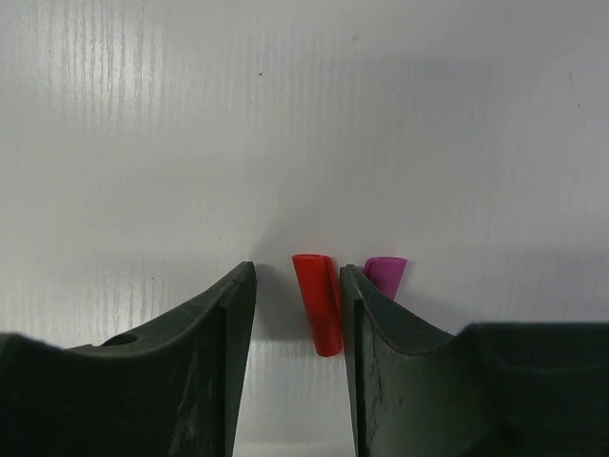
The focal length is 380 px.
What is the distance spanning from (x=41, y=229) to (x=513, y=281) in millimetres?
193

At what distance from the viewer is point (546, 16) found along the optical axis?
0.440ft

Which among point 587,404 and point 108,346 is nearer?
point 587,404

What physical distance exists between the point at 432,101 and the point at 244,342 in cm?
11.1

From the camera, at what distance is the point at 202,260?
0.504 ft

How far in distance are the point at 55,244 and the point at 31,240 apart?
11mm

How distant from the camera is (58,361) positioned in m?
0.040

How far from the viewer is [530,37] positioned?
5.33 inches

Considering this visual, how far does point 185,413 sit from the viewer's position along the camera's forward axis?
0.069m

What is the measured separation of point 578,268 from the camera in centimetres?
14.7

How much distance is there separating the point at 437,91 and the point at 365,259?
0.070 meters

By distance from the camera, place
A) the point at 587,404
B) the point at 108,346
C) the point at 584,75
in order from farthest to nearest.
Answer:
the point at 584,75 > the point at 108,346 > the point at 587,404

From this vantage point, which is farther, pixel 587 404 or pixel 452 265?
pixel 452 265

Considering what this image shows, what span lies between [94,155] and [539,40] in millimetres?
176

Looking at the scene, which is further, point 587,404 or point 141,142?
point 141,142

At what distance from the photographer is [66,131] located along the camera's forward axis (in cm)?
14.9

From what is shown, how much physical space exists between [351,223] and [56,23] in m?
0.136

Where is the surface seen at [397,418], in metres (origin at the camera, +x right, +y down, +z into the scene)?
(0.015, 0.031, 0.061)

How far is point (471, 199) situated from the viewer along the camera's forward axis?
0.475 ft

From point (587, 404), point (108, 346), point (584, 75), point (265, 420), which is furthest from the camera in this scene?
point (265, 420)

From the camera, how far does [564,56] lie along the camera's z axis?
0.136 metres

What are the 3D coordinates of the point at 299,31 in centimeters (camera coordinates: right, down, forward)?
(-0.2, -7.4, 13.9)

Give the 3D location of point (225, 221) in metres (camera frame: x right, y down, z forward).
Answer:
(-0.031, -0.003, 0.151)
